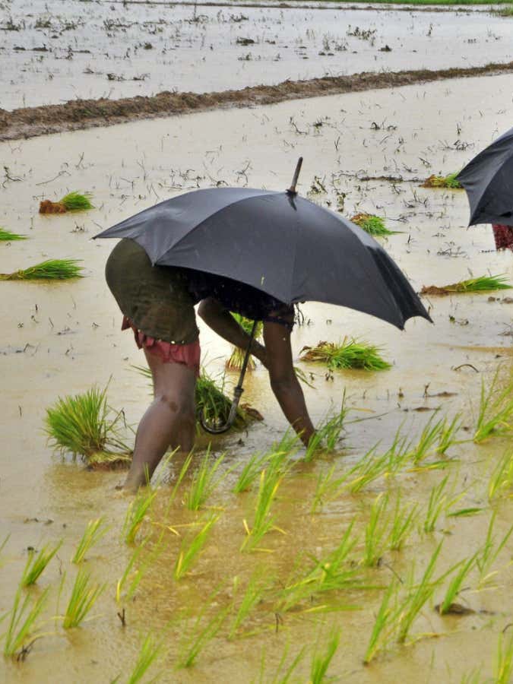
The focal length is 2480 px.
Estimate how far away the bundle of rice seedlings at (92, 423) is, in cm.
814.1
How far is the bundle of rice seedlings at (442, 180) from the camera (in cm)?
1853.1
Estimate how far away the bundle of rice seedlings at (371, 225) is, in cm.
1511.7
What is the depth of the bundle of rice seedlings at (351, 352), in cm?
1039.1
